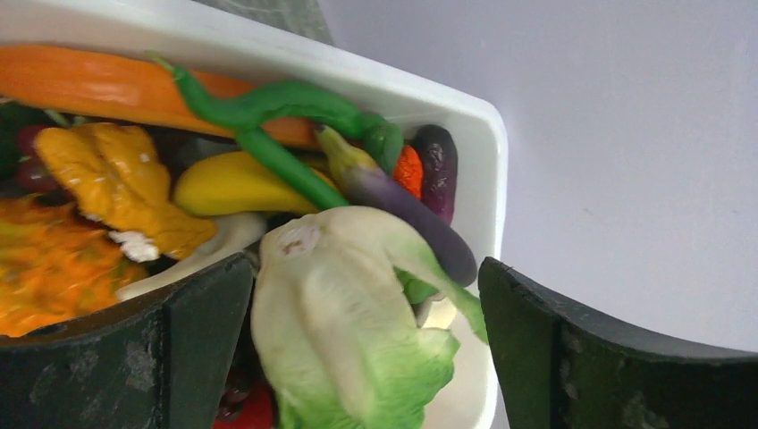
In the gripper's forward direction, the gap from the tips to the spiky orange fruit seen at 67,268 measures 1.1 centimeters.
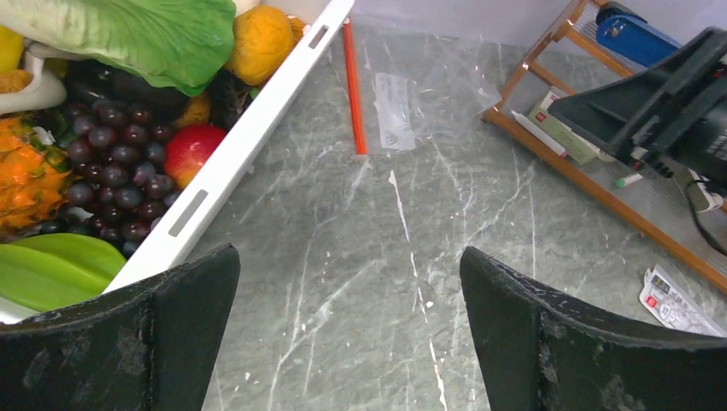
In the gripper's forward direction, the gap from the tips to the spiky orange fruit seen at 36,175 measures 11.5 centimeters.
